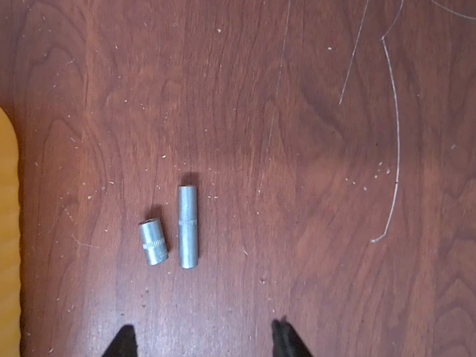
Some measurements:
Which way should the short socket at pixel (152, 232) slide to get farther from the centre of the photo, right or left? Left
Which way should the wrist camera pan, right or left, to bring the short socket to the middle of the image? Left
